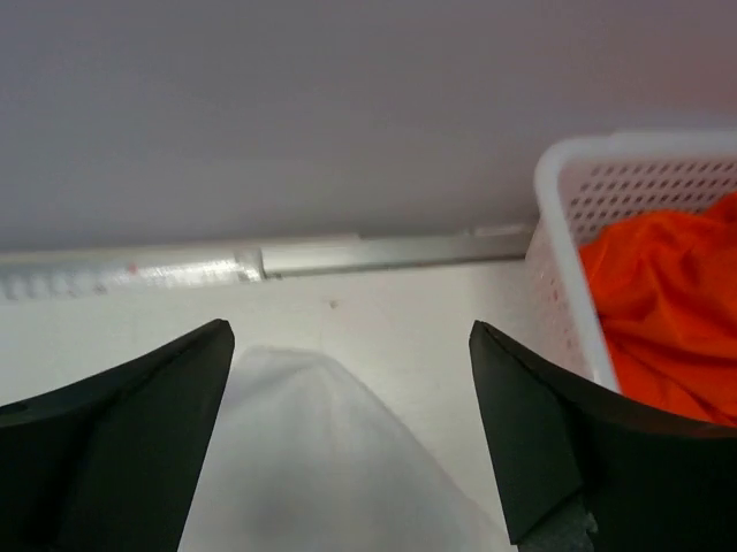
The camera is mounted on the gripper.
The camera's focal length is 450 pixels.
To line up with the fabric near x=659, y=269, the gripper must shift right.
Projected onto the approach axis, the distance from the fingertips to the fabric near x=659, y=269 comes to 113 millimetres.
